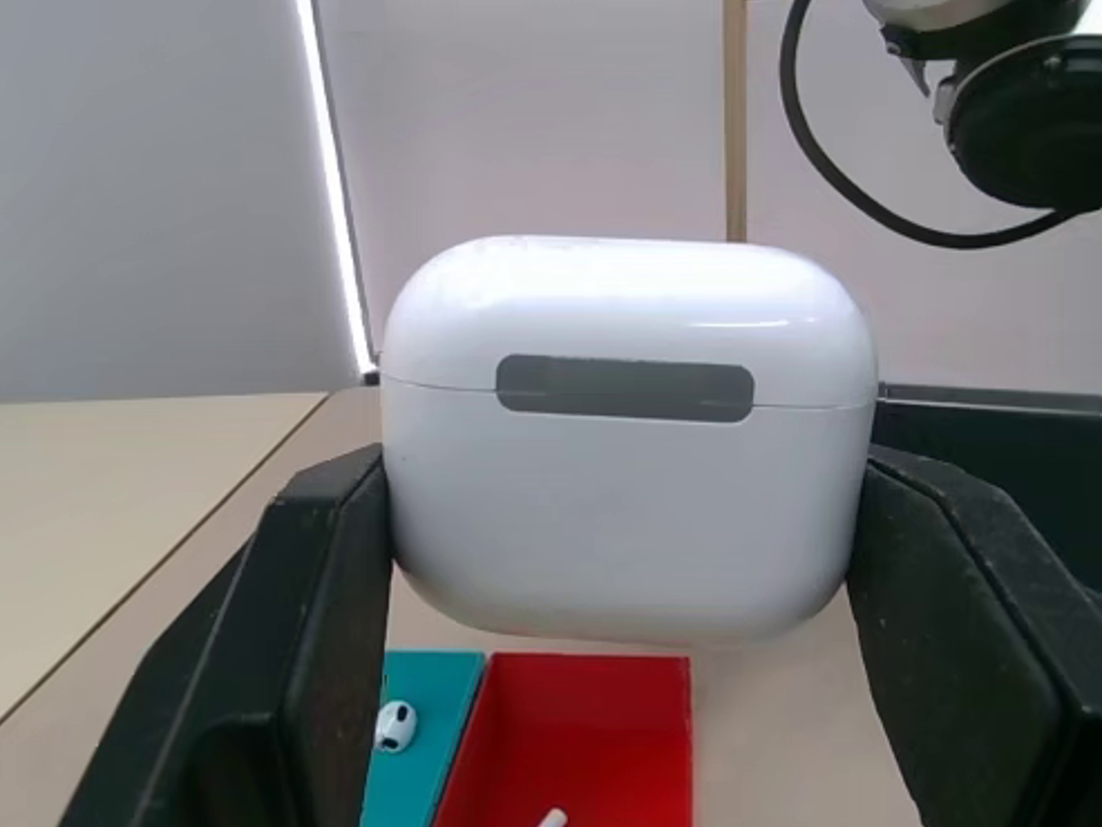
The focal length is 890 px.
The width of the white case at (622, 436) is 0.05 meters.
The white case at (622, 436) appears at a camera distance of 0.09 meters.
